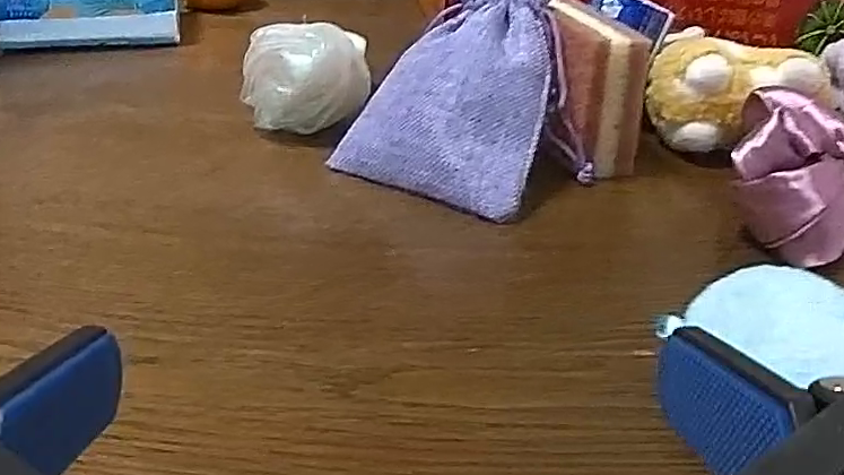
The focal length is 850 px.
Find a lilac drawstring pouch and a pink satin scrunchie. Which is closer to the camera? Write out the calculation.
Lilac drawstring pouch: pixel (455, 128), depth ≈ 36.7 cm
Pink satin scrunchie: pixel (807, 173), depth ≈ 30.9 cm
Comparison: 30.9 < 36.7
Answer: pink satin scrunchie
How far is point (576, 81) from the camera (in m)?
0.387
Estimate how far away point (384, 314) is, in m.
0.286
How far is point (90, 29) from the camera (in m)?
0.554
